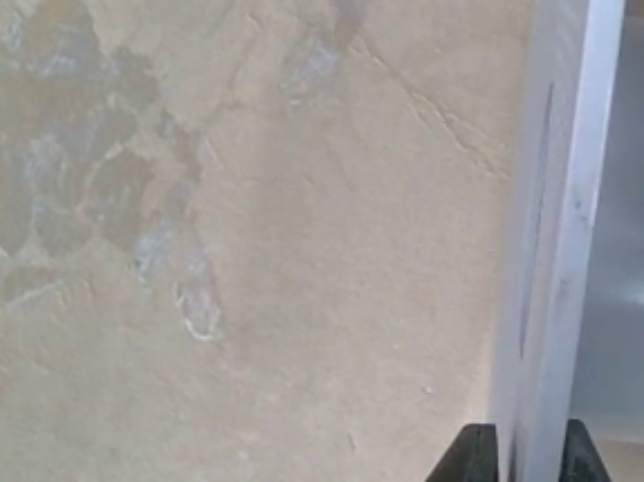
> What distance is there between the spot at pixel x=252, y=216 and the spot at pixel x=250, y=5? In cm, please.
6.4 cm
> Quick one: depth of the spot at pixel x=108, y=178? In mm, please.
324 mm
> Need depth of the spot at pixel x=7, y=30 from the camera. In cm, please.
33.2 cm
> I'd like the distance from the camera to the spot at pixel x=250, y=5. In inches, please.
12.3 in
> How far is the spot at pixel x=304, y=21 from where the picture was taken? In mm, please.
307 mm
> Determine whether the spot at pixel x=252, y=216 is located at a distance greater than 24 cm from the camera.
Yes
